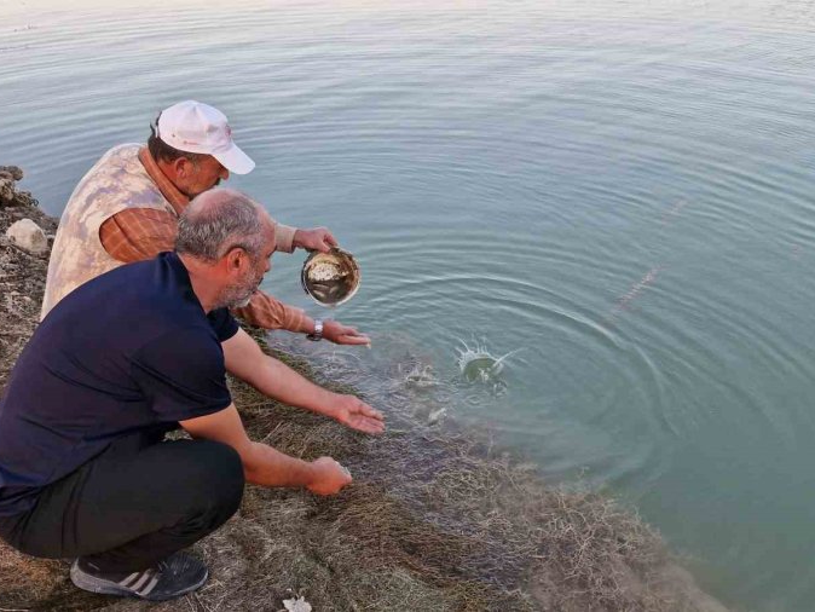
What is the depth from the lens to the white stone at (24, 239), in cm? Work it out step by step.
Opposite edges: (12, 223), (45, 252)
True size across the line of sight ~ 36.4 cm
Apparent size = sqrt((45 - 12)**2 + (252 - 223)**2) = 44 px
Focal length ~ 770 px
Depth = focal length * true size / apparent size = 770 * 36.4 / 44 = 637.0 cm
